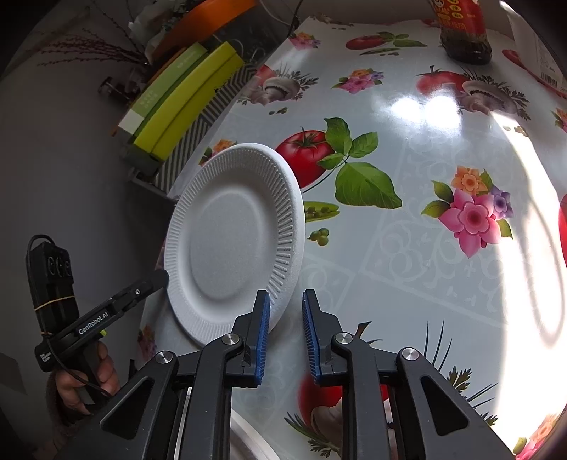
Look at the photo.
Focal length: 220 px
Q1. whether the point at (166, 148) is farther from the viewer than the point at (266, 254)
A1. Yes

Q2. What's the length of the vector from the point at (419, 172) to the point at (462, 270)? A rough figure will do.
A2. About 67 mm

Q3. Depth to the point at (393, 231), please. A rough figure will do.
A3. About 113 mm

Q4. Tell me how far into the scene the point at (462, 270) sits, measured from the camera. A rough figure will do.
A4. About 84 mm

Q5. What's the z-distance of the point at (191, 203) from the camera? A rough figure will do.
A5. About 211 mm

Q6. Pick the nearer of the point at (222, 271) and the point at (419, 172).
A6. The point at (419, 172)

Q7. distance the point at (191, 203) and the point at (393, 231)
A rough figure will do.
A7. About 190 mm

